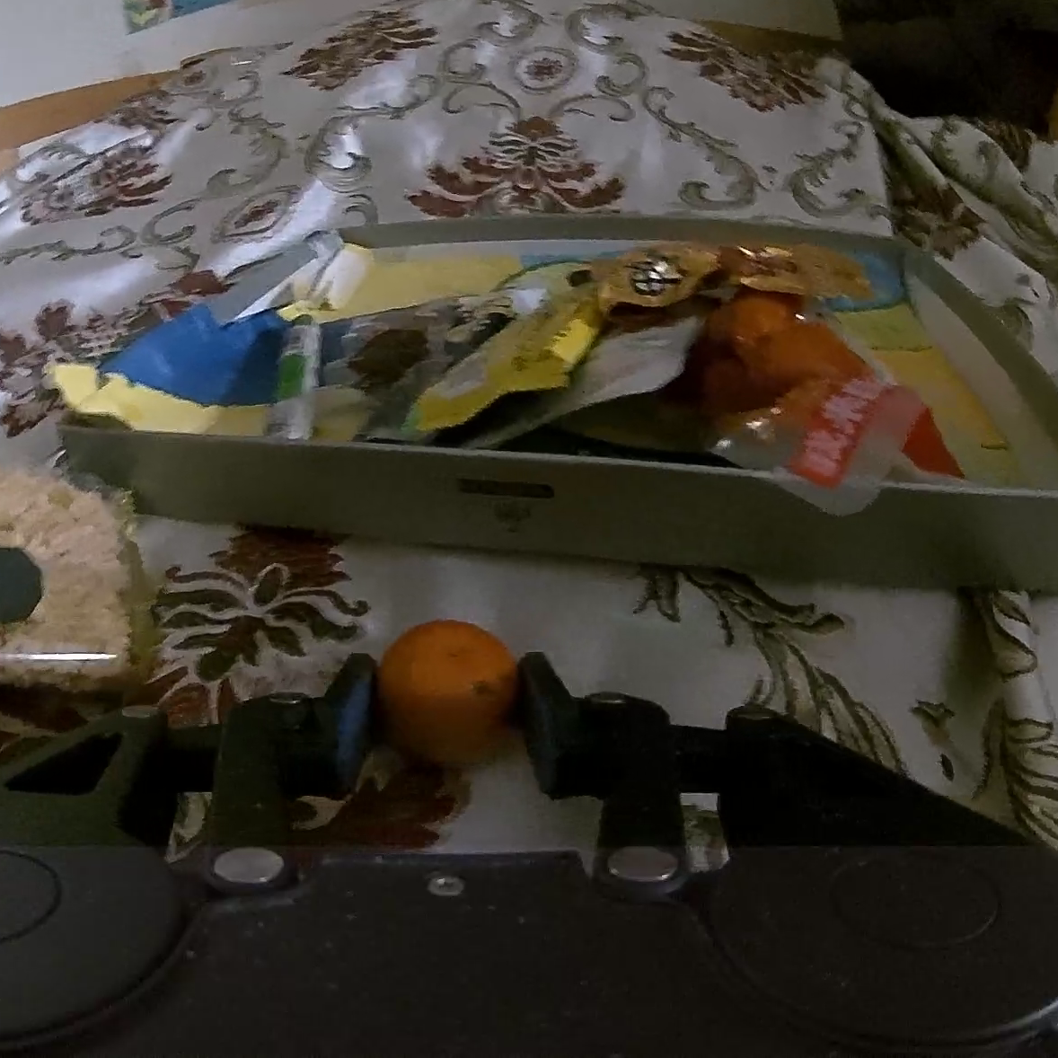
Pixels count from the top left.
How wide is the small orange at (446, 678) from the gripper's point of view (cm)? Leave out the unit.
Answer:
2.6
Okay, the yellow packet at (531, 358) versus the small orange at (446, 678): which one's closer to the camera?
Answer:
small orange
